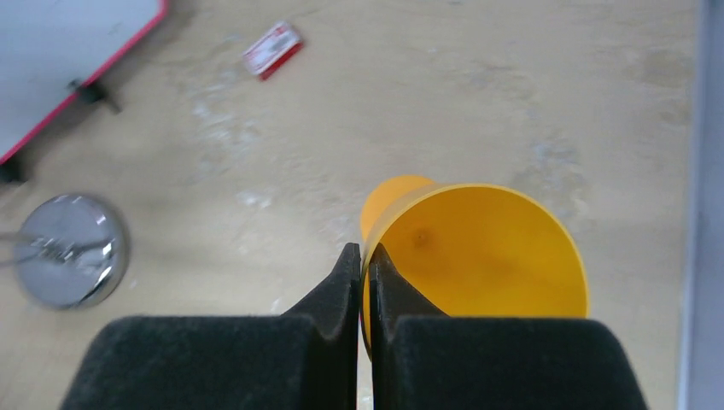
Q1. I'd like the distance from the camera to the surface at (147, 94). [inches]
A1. ~19.1 in

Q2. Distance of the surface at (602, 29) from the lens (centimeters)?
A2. ~42.1 cm

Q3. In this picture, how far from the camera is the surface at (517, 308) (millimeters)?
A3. ~164 mm

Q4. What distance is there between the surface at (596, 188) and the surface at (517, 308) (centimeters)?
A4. ~30.9 cm

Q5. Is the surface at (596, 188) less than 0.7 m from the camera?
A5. Yes

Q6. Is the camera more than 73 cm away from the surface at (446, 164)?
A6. No

